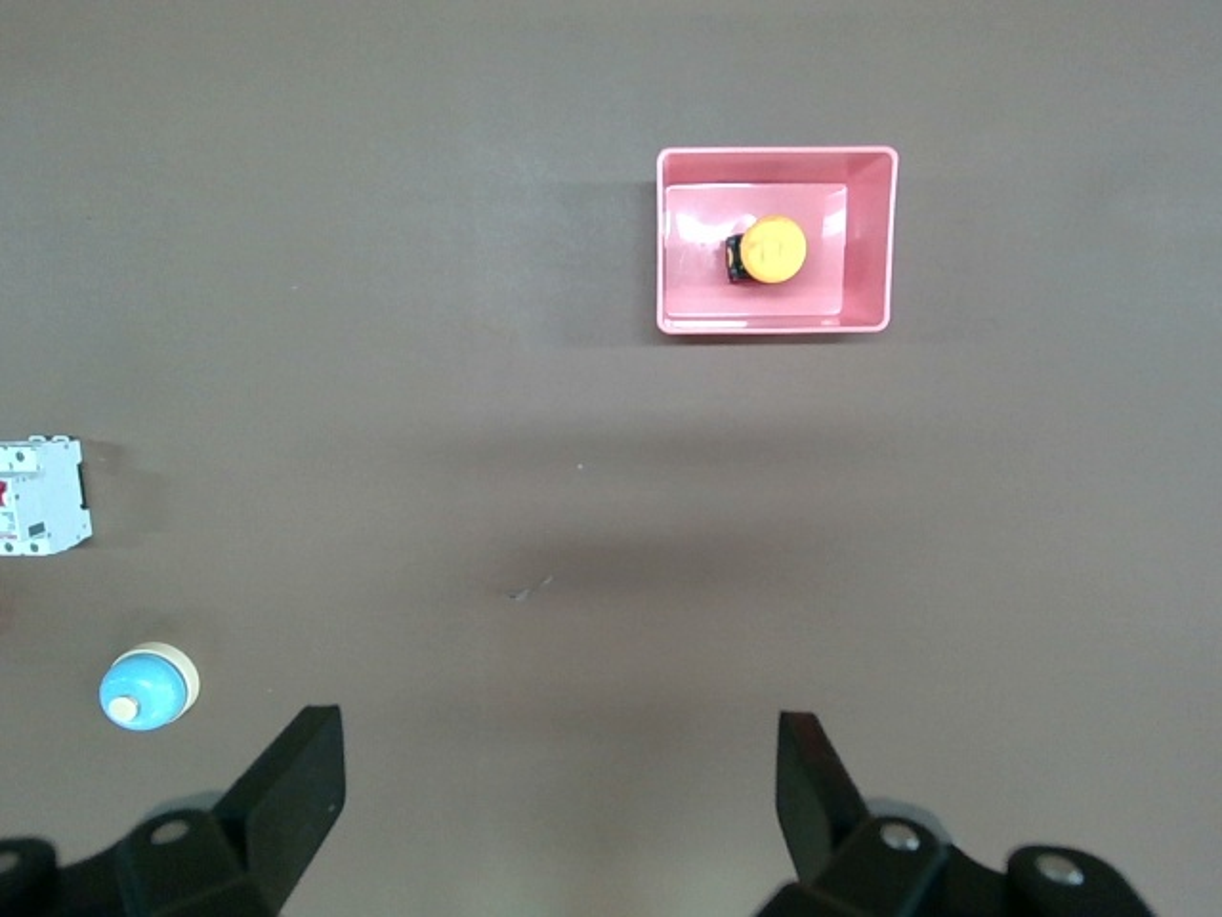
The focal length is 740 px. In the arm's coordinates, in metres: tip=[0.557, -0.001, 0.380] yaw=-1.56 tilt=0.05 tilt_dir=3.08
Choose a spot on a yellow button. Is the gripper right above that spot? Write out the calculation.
Yellow button: at (774, 243)
Where the gripper would land: (597, 456)
Error right in the image ≈ 0.109 m
Error up in the image ≈ 0.140 m
Image right, in the arm's axes = (cos(yaw), sin(yaw)) = (cos(-1.56), sin(-1.56)) = (0.011, -1.000)
Image up, in the arm's axes = (-sin(yaw), cos(yaw)) = (1.000, 0.011)
Move = error right · image right + error up · image up = 0.109 · (0.011, -1.000) + 0.140 · (1.000, 0.011) = (0.141, -0.107) m
Goal = tip + move = (0.557, -0.001) + (0.141, -0.107) = (0.698, -0.108) m
Length of the move = √(0.141² + (-0.107)²) = 0.177 m
Lined up (within 0.02 m)? 0.177 ≥ 0.02, so no
